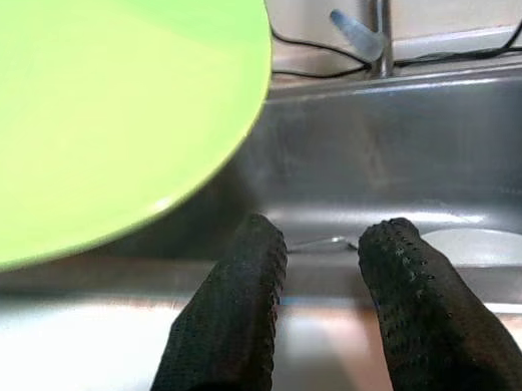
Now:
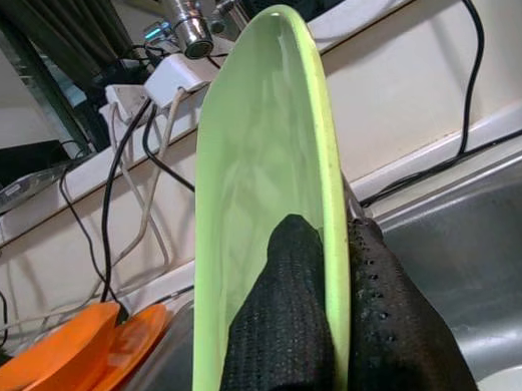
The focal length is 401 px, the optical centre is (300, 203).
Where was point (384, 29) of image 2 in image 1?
out of view
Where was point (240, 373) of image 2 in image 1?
on the gripper
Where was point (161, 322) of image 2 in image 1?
hidden
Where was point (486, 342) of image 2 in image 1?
[451, 213]
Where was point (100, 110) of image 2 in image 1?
out of view
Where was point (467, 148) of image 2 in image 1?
[514, 45]
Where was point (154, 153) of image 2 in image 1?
out of view
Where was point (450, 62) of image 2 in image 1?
out of view
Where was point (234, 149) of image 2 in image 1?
out of view
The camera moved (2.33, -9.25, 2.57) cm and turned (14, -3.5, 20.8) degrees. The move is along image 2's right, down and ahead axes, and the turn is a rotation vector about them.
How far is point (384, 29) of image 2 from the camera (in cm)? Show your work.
Same point in image 1: out of view, so can't triangulate
Depth ≈ 48.2 cm
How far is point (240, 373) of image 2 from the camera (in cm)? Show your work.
Same point in image 1: it moves with the camera, so can't triangulate
Depth ≈ 5.9 cm
